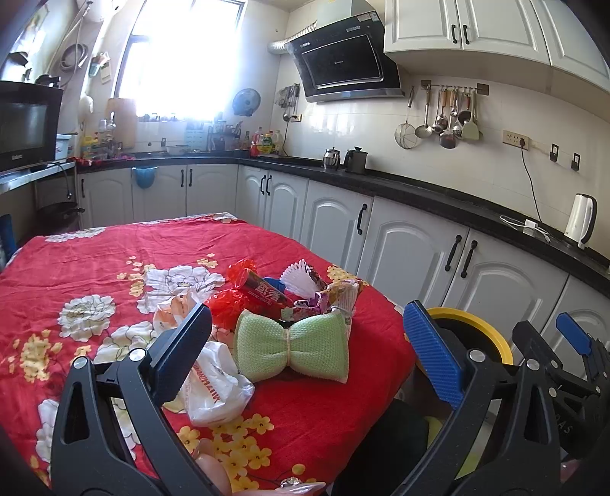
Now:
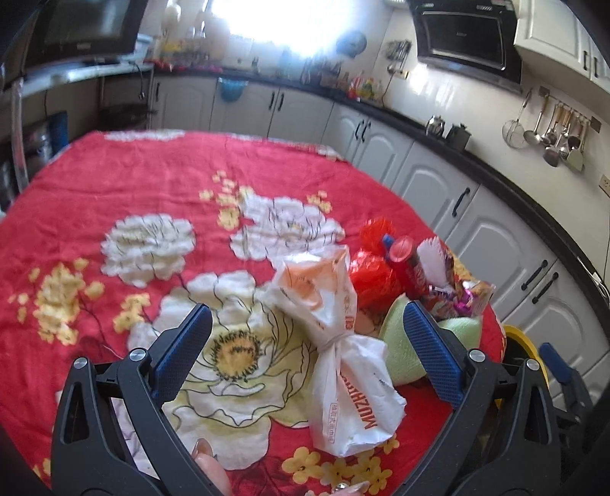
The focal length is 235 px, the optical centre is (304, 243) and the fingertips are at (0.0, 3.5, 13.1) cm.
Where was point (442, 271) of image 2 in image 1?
[311, 285]
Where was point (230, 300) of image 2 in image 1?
[135, 338]
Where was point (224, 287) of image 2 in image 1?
[132, 331]
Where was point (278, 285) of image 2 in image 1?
[158, 321]
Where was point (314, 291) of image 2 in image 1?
[172, 318]
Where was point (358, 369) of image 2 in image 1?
[200, 361]
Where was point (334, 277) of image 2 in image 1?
[180, 305]
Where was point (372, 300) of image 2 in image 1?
[228, 319]
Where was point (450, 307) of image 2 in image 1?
[302, 311]
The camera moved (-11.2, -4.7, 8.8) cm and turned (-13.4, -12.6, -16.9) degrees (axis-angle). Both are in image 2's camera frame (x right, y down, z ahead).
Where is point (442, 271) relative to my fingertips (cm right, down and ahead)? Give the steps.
Same point in image 1: (311, 285)
Lens distortion: too large to triangulate
Estimated depth ≈ 29.8 cm
Right of the camera ≈ 19.9 cm
Down from the camera ≈ 4.1 cm
Offset = (right, down, depth) - fingertips = (19.9, 4.1, 29.8) - (0.0, 3.5, 13.1) = (19.9, 0.6, 16.7) cm
If I closed now, would that point be between the fingertips? no
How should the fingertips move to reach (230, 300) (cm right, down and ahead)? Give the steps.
Same point in image 1: (135, 338)
Lens distortion: too large to triangulate
Estimated depth ≈ 19.5 cm
Right of the camera ≈ -6.5 cm
Down from the camera ≈ 5.0 cm
Offset = (right, down, depth) - fingertips = (-6.5, 5.0, 19.5) - (0.0, 3.5, 13.1) = (-6.5, 1.5, 6.4) cm
If I closed now, would that point be between the fingertips? no
